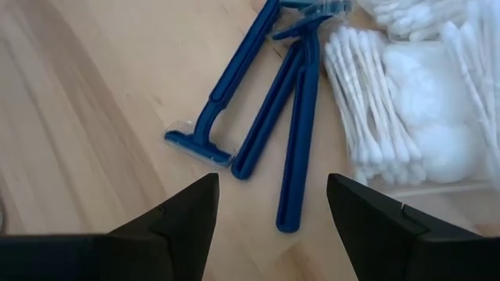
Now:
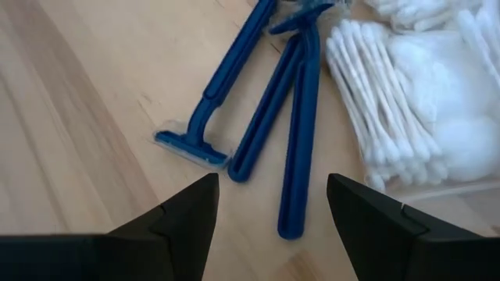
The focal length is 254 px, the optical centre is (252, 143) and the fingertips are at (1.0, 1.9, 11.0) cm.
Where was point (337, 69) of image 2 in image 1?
[333, 72]
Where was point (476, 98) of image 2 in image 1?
[456, 106]
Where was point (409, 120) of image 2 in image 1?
[394, 124]
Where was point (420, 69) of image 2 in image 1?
[408, 77]
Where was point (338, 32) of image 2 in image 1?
[336, 38]
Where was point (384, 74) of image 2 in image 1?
[375, 80]
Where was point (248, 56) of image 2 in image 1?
[252, 60]
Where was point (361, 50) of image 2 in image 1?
[356, 56]
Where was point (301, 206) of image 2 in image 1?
[299, 202]
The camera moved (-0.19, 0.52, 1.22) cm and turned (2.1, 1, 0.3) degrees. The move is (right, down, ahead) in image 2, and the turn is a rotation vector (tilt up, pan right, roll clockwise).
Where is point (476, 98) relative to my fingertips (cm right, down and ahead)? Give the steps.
Same point in image 1: (456, 106)
Lens distortion: small
Corrected for the turn = (456, 106) rotated by (-2.1, -1, -0.3) degrees = (448, 115)
Shift in x = 448 − 476 = -28 px
Pixels from centre = 448 − 252 = 196 px
Depth = (focal length × move right − pixels from centre × move ahead) ÷ shift = (254 × (-0.19) − 196 × 1.22) ÷ (-28) = (-48.26 − 239.12) ÷ (-28) = -287.38 ÷ (-28) = 10.3 cm
Right of the camera ≈ 9.3 cm
Down from the camera ≈ -1.8 cm
From the fingertips = (right, down, depth) − fingertips = (9.3, -1.8, 10.3) − (1.0, 1.9, 11.0) = (8.3, -3.7, -0.7) cm
Between the fingers? no
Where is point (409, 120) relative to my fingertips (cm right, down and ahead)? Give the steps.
Same point in image 1: (394, 124)
Lens distortion: small
Corrected for the turn = (394, 124) rotated by (-2.1, -1, -0.3) degrees = (388, 133)
Shift in x = 388 − 409 = -21 px
Pixels from centre = 388 − 252 = 136 px
Depth = (focal length × move right − pixels from centre × move ahead) ÷ shift = (254 × (-0.19) − 136 × 1.22) ÷ (-21) = (-48.26 − 165.92) ÷ (-21) = -214.18 ÷ (-21) = 10.2 cm
Right of the camera = (x − centre x) × depth ÷ focal length = (409 − 252) × 10.2 ÷ 254 = 6.3 cm
Down from the camera = (y − centre y) × depth ÷ focal length = (120 − 143) × 10.2 ÷ 254 = -0.9 cm
From the fingertips = (right, down, depth) − fingertips = (6.3, -0.9, 10.2) − (1.0, 1.9, 11.0) = (5.3, -2.8, -0.8) cm
Between the fingers? no
